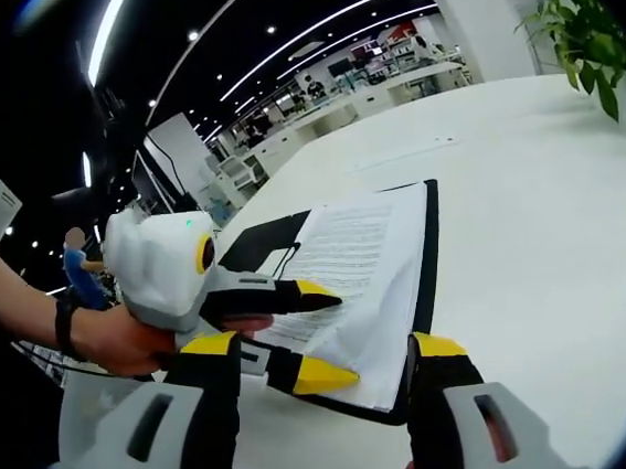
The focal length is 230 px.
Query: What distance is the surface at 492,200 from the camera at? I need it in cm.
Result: Somewhere near 21.9 cm.
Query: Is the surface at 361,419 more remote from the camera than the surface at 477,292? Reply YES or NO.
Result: NO.
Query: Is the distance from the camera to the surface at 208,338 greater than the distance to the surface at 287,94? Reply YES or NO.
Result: NO.
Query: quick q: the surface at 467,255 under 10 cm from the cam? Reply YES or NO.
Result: NO.
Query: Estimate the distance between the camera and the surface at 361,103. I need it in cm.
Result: It's about 206.4 cm away.
